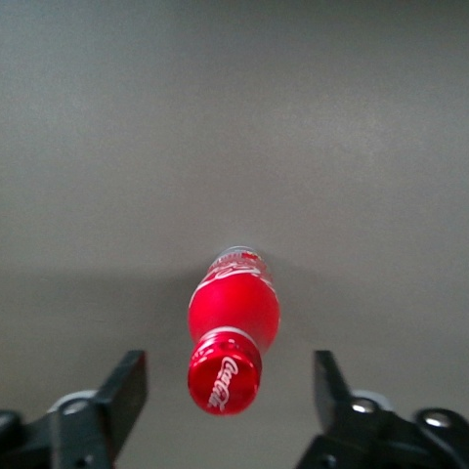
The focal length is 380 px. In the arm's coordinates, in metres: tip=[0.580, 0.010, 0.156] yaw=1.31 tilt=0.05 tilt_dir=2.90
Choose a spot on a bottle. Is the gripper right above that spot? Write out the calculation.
Bottle: pixel (234, 305)
Going straight down, the gripper lands at: (225, 364)
Offset right in the image: about 0.003 m
Offset up in the image: about 0.015 m
Image right, in the arm's axes = (cos(yaw), sin(yaw)) = (cos(1.31), sin(1.31)) = (0.258, 0.966)
Image up, in the arm's axes = (-sin(yaw), cos(yaw)) = (-0.966, 0.258)
Move = offset right * image right + offset up * image up = 0.003 * (0.258, 0.966) + 0.015 * (-0.966, 0.258) = (-0.014, 0.007) m
Target = tip + move = (0.580, 0.010) + (-0.014, 0.007) = (0.566, 0.017) m
Length of the move = sqrt((-0.014)^2 + 0.007^2) = 0.016 m
Lined up (within 0.02 m)? 0.016 < 0.02, so yes
